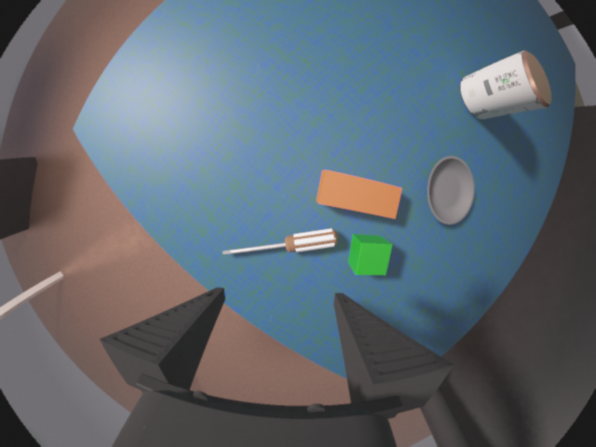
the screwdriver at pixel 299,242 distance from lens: 0.214 m
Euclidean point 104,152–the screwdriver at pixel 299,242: 0.306 m
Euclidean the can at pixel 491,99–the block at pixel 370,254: 0.244 m
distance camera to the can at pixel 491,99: 0.143 m
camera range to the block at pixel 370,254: 0.201 m
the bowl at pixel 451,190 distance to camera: 0.217 m
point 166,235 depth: 0.231 m
